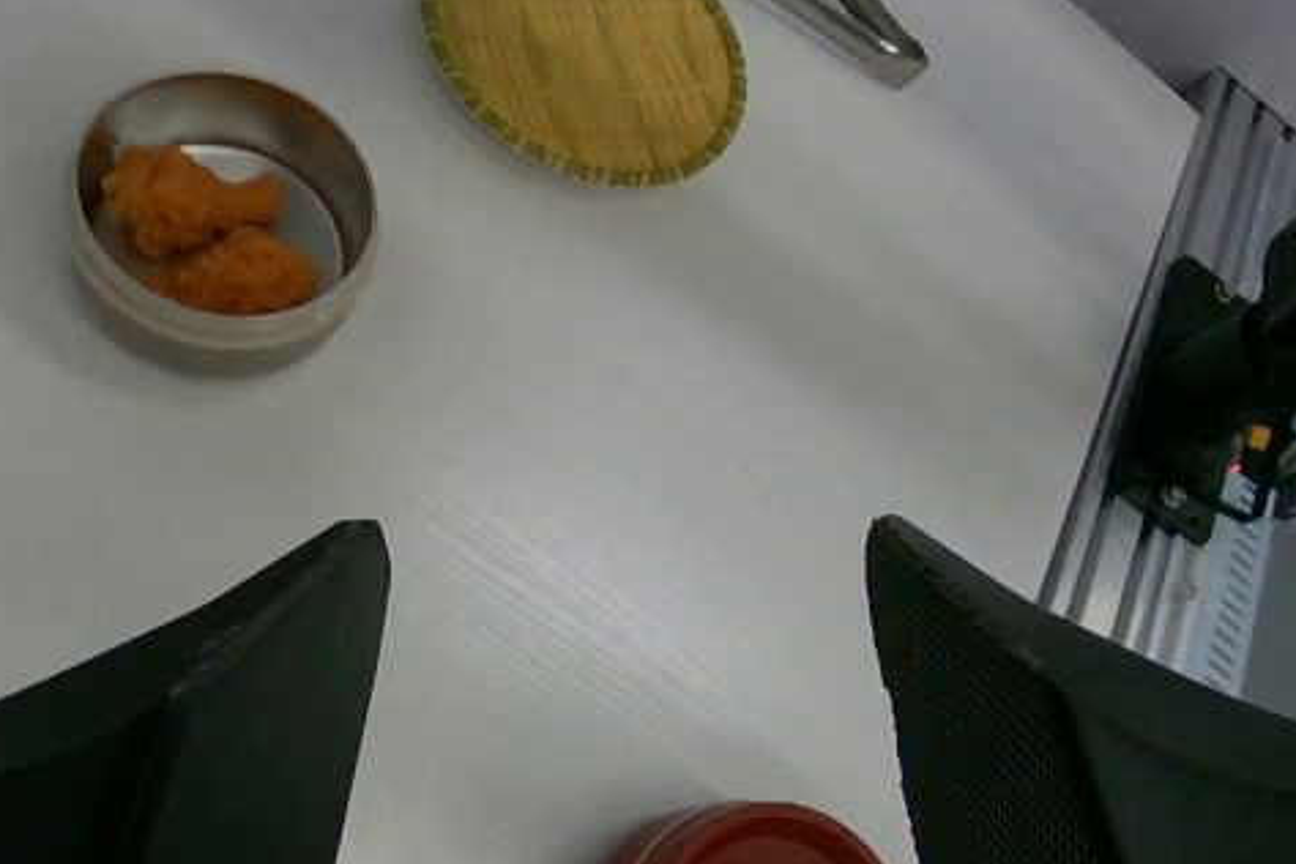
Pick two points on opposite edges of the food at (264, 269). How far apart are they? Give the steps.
True size ≈ 5.1 cm
Opposite edges: (176, 269), (315, 269)
Apparent size = 315 - 176 = 139 px
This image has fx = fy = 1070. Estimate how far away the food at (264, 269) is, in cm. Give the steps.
Depth = focal length × true size / apparent size = 1070 × 5.1 / 139 = 39.3 cm
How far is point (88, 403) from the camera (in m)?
0.402
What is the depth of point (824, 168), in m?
0.604
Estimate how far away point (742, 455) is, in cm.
51.3
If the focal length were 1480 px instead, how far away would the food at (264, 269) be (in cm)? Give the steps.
Depth = focal length × true size / apparent size = 1480 × 5.1 / 139 = 54.3 cm
